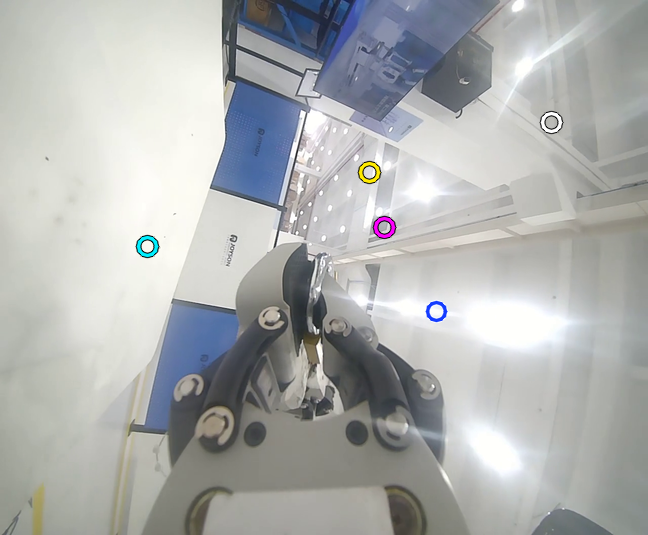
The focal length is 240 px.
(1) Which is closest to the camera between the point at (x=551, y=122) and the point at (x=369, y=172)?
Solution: The point at (x=551, y=122)
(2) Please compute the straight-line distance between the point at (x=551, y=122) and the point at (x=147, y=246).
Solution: 15.4 feet
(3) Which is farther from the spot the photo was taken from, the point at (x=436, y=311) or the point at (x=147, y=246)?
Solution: The point at (x=436, y=311)
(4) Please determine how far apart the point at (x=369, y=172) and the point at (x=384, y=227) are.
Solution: 4.2 feet
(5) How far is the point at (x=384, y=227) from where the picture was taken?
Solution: 16.8 feet
